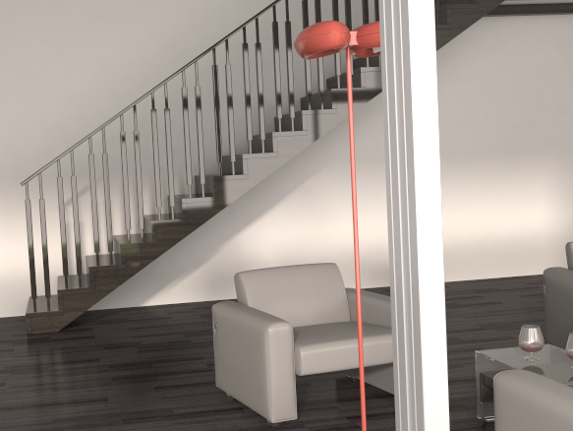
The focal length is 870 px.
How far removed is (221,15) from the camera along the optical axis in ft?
27.7

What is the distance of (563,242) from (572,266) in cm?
376

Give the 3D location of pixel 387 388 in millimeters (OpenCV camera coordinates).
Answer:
(558, 958, 4903)

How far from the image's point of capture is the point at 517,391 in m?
3.11

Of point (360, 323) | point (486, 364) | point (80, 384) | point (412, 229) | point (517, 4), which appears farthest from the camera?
point (517, 4)

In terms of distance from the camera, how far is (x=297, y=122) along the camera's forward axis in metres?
7.82

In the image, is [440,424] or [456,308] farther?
[456,308]

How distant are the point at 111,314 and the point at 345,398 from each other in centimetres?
362

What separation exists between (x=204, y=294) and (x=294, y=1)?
301 cm

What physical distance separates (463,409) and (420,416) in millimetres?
2944

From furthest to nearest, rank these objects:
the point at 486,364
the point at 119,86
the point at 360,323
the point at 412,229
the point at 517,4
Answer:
the point at 517,4
the point at 119,86
the point at 486,364
the point at 360,323
the point at 412,229

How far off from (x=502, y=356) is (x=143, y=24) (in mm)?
5249

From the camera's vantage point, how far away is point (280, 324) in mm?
4400

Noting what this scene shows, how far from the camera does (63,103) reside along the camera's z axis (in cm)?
809

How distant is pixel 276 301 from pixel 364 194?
3998mm

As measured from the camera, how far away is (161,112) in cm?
833

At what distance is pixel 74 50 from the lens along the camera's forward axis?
8.09 m

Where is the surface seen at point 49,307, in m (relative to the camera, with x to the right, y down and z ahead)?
(-2.00, 0.78, 7.20)

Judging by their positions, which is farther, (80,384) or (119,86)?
(119,86)

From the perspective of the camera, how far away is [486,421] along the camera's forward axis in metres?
4.42

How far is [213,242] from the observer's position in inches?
336

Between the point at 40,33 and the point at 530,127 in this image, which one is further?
the point at 530,127

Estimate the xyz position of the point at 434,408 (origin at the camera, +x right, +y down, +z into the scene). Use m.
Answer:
(0.30, 0.40, 1.82)
